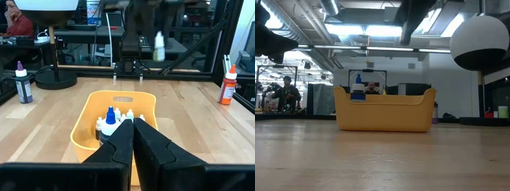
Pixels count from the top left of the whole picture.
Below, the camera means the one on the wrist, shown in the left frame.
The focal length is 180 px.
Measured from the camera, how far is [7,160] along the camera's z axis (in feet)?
1.020

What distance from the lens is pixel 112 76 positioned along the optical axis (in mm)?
772

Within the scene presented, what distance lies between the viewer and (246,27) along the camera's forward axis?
9.072 feet

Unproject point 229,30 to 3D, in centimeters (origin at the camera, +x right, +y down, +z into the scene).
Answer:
(36.9, -23.8, 68.4)

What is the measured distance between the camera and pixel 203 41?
0.733m

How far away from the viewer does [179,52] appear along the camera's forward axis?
108.2cm

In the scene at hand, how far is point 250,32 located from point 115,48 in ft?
8.438

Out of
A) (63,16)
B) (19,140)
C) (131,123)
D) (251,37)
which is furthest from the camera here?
(251,37)

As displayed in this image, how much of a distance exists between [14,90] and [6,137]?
24.1cm

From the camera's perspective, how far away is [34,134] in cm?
38.6

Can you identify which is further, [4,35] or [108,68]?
[4,35]

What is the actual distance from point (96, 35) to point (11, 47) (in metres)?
1.166

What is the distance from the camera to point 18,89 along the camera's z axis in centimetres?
49.5

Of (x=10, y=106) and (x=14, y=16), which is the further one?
(x=14, y=16)

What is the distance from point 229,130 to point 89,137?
0.328 metres

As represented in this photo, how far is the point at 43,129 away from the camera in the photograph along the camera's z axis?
40.3 cm

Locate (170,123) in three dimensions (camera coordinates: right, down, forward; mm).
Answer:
(107, 70, 461)
